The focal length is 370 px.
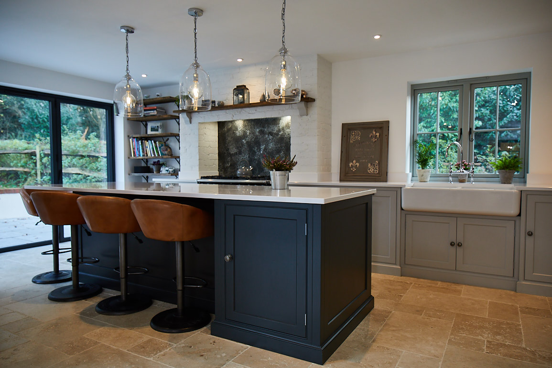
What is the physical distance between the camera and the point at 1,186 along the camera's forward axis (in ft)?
16.1

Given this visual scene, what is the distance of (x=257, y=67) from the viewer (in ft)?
16.2

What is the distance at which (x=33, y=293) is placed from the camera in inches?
127

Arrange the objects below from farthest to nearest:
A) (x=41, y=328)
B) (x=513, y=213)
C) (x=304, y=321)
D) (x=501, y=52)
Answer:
(x=501, y=52) → (x=513, y=213) → (x=41, y=328) → (x=304, y=321)

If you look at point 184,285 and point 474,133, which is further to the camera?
point 474,133

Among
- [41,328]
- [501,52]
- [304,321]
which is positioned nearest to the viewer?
[304,321]

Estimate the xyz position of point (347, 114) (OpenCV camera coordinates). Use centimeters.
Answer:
(92, -90, 473)

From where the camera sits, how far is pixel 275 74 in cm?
259

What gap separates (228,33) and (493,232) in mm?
3247

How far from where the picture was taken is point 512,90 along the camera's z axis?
4.07 m

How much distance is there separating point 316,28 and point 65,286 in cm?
338

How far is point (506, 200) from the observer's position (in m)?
3.30

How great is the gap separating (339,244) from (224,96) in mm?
3496

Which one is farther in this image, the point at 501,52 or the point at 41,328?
the point at 501,52

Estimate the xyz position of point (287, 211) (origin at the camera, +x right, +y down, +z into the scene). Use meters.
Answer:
(0.07, 0.16, 2.13)

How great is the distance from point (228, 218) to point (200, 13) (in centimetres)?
201

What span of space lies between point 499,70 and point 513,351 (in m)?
2.98

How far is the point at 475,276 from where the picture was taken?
3525 millimetres

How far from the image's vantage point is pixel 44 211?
303 cm

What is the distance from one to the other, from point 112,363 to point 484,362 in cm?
209

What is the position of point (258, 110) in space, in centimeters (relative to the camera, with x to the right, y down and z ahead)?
(-23, -98, 491)

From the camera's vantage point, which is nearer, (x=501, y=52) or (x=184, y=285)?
(x=184, y=285)

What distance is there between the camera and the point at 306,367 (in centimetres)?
202
